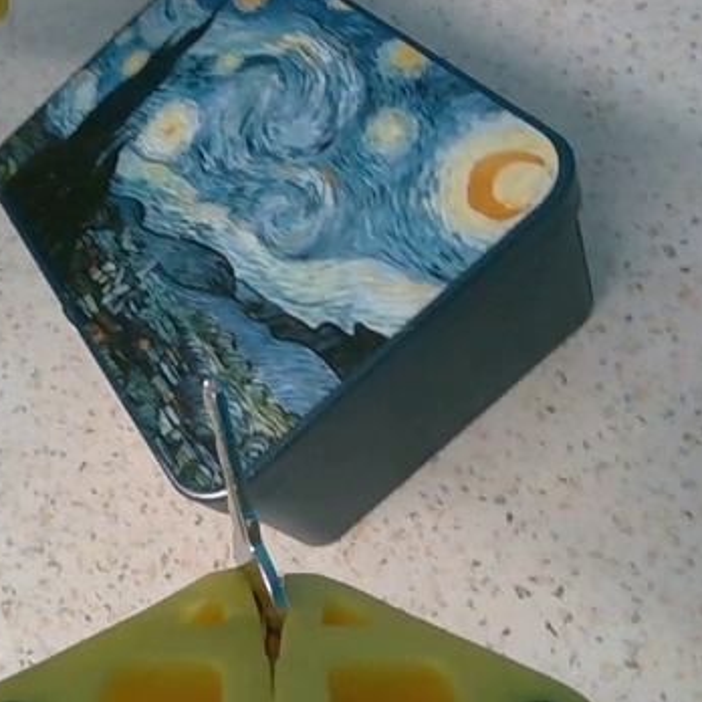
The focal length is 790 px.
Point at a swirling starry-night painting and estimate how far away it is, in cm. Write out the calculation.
Position in the image: (281, 176)
Edges: (90, 339), (408, 45)
Size in pixels = sqrt((408 - 90)**2 + (339 - 45)**2) = 433 px
Actual size ~ 12.4 cm
Distance from the camera = focal length * actual size / size in pixels = 790 * 12.4 / 433 = 22.6 cm
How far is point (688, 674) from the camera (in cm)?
19.7
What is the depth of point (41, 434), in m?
0.32
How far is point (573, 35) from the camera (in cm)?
29.2
